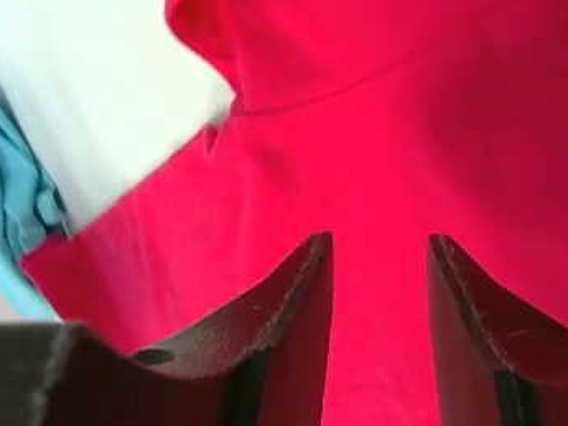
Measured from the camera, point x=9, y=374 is 3.8 centimeters away.
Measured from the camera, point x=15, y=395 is 3.7 centimeters away.
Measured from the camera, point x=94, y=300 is 47.2 centimeters away.
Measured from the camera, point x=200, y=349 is 8.4 centimeters away.
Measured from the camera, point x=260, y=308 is 10.0 centimeters away.
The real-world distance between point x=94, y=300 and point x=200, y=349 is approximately 40.8 centimeters.
